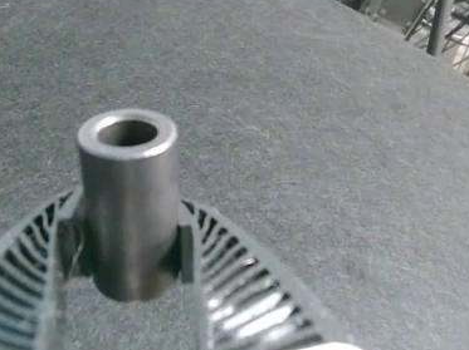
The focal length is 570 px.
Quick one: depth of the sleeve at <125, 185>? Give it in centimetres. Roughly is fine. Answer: Approximately 10 cm.
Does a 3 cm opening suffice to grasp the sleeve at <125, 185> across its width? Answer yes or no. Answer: Yes.
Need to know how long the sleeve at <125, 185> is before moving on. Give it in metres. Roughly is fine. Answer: Approximately 0.04 m.
